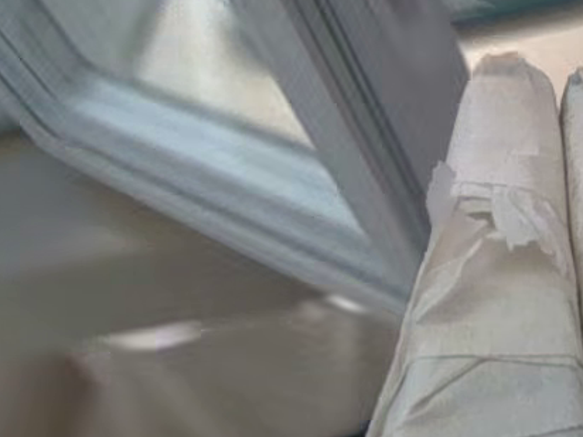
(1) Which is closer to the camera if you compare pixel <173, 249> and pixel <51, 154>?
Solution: pixel <173, 249>
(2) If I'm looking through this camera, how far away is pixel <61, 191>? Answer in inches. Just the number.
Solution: 25
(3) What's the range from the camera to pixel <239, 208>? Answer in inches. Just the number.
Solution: 19
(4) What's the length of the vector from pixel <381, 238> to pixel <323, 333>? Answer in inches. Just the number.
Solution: 19
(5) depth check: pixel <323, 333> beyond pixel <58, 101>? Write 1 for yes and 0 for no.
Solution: 1
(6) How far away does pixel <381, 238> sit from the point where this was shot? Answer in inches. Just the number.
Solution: 15
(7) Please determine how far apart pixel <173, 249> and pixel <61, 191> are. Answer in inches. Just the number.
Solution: 4
